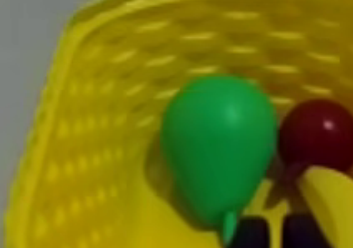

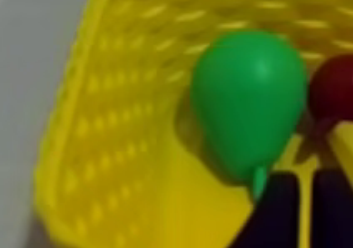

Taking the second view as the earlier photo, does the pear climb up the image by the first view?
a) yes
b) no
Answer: b) no
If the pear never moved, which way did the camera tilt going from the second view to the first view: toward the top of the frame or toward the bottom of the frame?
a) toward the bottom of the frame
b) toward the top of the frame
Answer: b) toward the top of the frame
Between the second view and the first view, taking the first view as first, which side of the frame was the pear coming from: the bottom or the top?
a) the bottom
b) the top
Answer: a) the bottom
